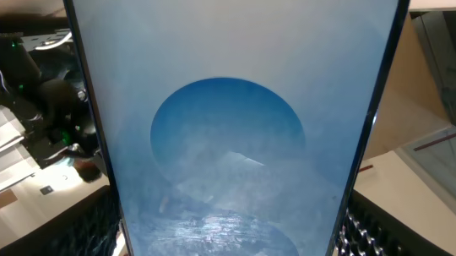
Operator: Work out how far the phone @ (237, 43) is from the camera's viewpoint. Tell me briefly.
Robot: Roughly 7.0 cm.
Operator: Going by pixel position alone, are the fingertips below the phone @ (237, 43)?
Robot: Yes.
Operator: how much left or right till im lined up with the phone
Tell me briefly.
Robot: Approximately 0.3 cm to the right.
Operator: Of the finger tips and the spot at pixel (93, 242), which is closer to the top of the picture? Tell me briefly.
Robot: The finger tips are closer to the top edge than the spot at pixel (93, 242).
